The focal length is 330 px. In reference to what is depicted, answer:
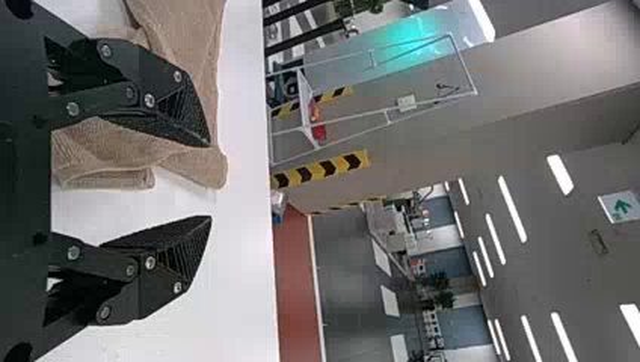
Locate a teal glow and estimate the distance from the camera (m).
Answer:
[411,35], 2.645 m

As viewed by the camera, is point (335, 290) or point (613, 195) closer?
point (613, 195)

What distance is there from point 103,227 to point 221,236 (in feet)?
0.545

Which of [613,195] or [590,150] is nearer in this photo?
[613,195]

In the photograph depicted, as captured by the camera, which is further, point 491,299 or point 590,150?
point 491,299

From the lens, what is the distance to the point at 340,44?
9.237ft

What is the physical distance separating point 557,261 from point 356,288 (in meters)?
2.801

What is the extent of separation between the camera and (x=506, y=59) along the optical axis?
223.6 cm

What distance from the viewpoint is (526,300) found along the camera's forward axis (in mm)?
6606

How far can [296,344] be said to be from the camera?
2349 mm

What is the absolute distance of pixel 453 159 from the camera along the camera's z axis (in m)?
2.487

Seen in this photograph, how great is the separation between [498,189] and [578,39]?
491.4cm

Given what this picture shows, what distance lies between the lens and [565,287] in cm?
443.5

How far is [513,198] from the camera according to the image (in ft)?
18.808

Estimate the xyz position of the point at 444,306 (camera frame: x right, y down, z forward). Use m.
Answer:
(4.931, 5.258, 13.456)

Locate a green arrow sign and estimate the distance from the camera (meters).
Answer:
(622,207), 2.476 meters

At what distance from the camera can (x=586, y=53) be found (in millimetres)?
2066

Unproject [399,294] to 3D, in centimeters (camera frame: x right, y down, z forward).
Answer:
(198.6, 308.5, 874.6)

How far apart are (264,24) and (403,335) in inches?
293.17
